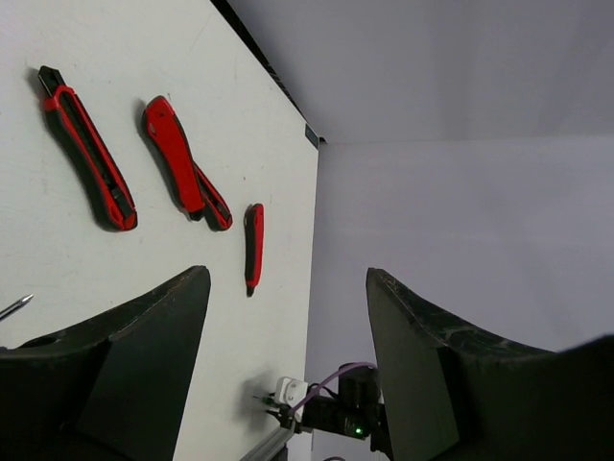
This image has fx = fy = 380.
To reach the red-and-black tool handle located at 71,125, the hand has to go left.
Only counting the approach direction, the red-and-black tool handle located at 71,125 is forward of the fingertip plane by 189 mm.
